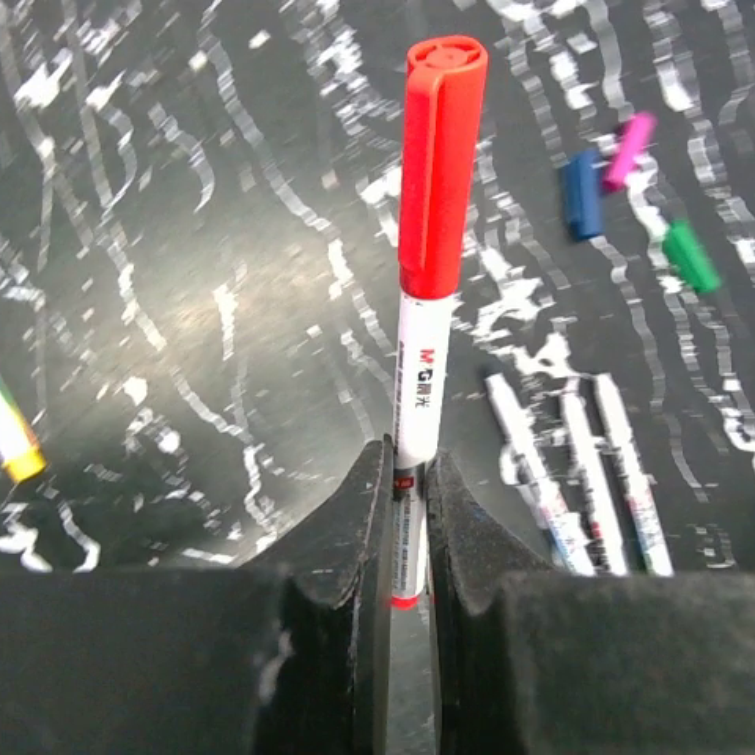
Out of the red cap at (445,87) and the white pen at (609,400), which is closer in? The red cap.
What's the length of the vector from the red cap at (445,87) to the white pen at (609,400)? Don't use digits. Nine inches.
